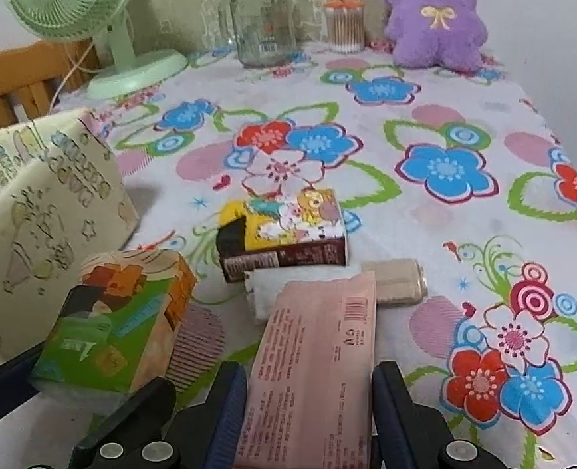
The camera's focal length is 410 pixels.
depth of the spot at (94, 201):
9.5 inches
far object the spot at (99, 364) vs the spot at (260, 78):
the spot at (260, 78)
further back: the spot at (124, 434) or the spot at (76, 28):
the spot at (76, 28)
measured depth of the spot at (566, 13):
19.4 inches
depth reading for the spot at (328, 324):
5.5 inches
